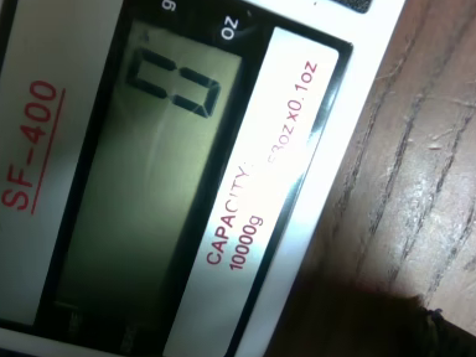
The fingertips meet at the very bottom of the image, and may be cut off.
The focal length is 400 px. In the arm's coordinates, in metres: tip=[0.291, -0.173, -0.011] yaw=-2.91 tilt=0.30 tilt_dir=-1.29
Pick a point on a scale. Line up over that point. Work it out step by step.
Scale: pixel (88, 124)
Spot straight below the gripper: (214, 340)
Error right in the picture ≈ -0.022 m
Error up in the picture ≈ 0.049 m
Picture right, in the arm's axes = (cos(yaw), sin(yaw)) = (cos(-2.91), sin(-2.91)) = (-0.973, -0.230)
Picture up, in the arm's axes = (-sin(yaw), cos(yaw)) = (0.230, -0.973)
Move = error right * picture right + error up * picture up = -0.022 * (-0.973, -0.230) + 0.049 * (0.230, -0.973) = (0.033, -0.043) m
Goal = tip + move = (0.291, -0.173) + (0.033, -0.043) = (0.324, -0.216) m
Distance to move = sqrt(0.033^2 + (-0.043)^2) = 0.054 m
Already lined up (within 0.02 m)? 0.054 >= 0.02, so no
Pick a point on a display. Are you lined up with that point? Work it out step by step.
Display: pixel (176, 73)
Spot straight below the gripper: (214, 340)
Error right in the picture ≈ -0.007 m
Error up in the picture ≈ 0.058 m
Picture right, in the arm's axes = (cos(yaw), sin(yaw)) = (cos(-2.91), sin(-2.91)) = (-0.973, -0.230)
Picture up, in the arm's axes = (-sin(yaw), cos(yaw)) = (0.230, -0.973)
Move = error right * picture right + error up * picture up = -0.007 * (-0.973, -0.230) + 0.058 * (0.230, -0.973) = (0.020, -0.055) m
Goal = tip + move = (0.291, -0.173) + (0.020, -0.055) = (0.311, -0.228) m
Distance to move = sqrt(0.020^2 + (-0.055)^2) = 0.059 m
Lined up (within 0.02 m)? 0.059 >= 0.02, so no
